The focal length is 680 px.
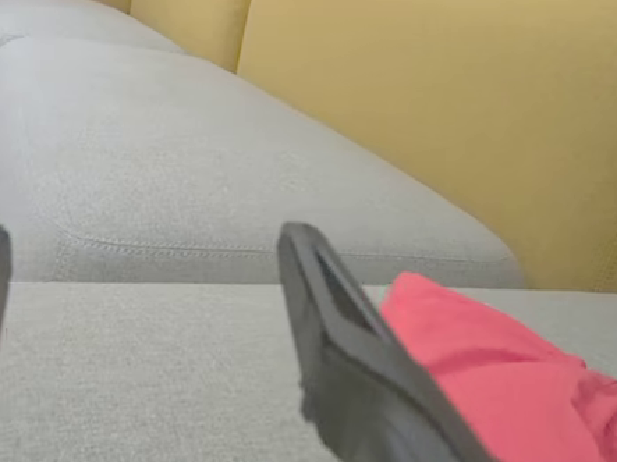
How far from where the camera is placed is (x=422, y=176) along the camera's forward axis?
1.042m

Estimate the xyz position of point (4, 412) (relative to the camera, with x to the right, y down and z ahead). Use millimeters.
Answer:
(-128, 79, 275)

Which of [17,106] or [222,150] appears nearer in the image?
[222,150]

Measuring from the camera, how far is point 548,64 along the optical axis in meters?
0.875

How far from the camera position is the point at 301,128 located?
1.067 meters

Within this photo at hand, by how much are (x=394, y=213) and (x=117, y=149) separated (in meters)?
0.316

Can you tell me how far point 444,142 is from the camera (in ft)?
3.308

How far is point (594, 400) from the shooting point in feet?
1.053

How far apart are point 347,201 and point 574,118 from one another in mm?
274

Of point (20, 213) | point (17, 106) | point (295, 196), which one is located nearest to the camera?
point (20, 213)

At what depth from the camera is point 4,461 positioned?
25.0 centimetres

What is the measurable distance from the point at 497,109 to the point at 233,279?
0.456 metres

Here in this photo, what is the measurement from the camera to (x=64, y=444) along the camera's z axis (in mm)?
269

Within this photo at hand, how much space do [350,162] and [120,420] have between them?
26.83 inches

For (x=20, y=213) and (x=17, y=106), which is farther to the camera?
(x=17, y=106)

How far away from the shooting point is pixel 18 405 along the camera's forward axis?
11.08 inches

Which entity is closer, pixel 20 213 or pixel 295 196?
pixel 20 213

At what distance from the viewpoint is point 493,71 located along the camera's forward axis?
0.944m

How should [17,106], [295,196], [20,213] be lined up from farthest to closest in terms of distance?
[17,106], [295,196], [20,213]

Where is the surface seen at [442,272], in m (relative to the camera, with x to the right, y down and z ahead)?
(0.136, 0.043, 0.778)

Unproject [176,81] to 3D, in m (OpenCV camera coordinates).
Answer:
(-0.224, -0.259, 1.153)

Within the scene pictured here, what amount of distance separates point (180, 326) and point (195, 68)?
1.079 m

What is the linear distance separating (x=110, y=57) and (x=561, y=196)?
79.9 cm
